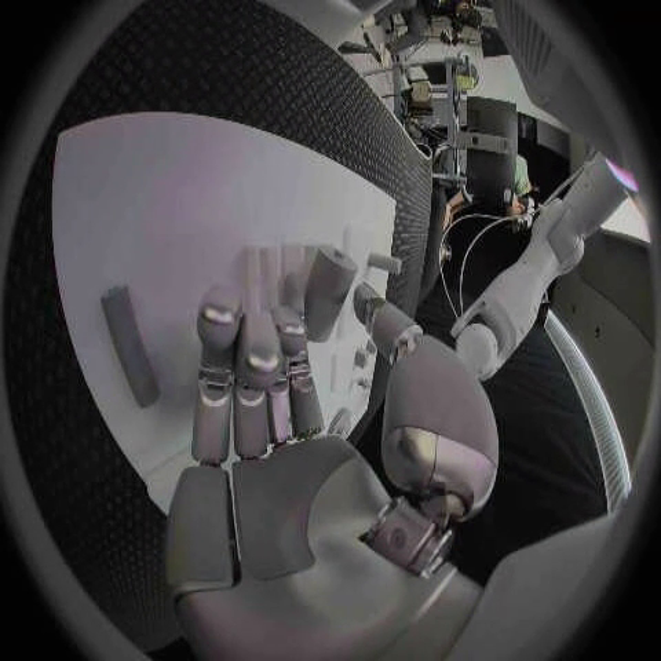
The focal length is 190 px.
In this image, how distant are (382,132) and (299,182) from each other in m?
0.186

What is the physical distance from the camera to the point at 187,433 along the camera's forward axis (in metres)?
0.101

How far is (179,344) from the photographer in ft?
0.291

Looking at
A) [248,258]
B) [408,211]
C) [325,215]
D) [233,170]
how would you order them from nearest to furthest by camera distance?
[233,170] → [248,258] → [325,215] → [408,211]

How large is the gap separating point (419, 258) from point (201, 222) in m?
0.584

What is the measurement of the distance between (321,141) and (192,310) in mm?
152

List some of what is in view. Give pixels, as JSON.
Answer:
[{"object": "grey bar", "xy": [126, 343]}, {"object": "board", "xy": [165, 205]}]

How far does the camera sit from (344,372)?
26.8 cm

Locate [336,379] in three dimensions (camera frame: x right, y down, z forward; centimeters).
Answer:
(1.6, 5.5, 25.1)

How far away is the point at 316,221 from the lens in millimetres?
149

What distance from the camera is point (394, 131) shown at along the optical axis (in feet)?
0.750

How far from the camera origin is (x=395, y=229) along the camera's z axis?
0.308 m

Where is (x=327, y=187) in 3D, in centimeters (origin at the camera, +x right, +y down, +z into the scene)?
(0.2, -10.2, 14.9)

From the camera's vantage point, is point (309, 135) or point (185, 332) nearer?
point (185, 332)

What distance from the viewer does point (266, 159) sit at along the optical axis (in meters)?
0.100

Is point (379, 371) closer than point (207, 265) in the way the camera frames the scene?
No

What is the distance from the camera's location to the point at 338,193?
0.162 m

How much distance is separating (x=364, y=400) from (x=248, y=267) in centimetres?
35.1
